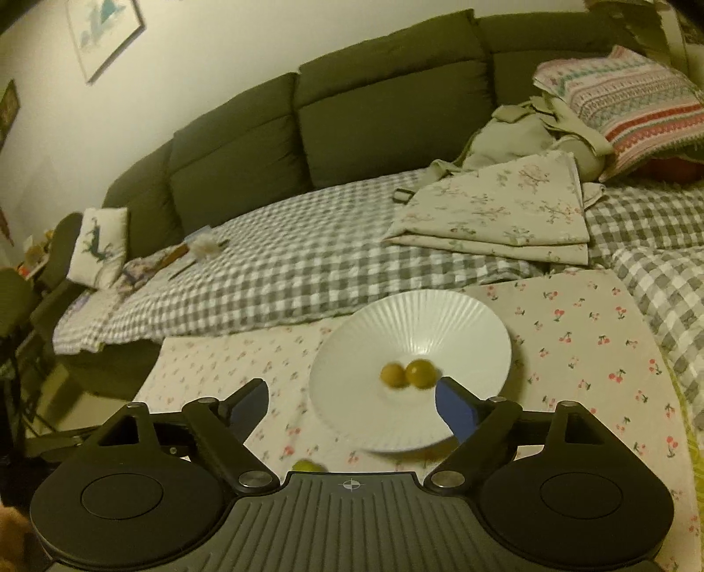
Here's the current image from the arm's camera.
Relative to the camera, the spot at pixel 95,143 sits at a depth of 118.8 cm.
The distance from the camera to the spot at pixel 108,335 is 74.9 cm.
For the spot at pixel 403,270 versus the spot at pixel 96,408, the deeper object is the spot at pixel 96,408.
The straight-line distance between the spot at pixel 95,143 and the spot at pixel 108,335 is 124.7 cm.
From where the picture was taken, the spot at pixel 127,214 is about 112.3 cm away.
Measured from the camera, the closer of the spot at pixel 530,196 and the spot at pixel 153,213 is the spot at pixel 530,196.
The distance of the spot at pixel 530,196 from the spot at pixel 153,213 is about 129.7 cm.
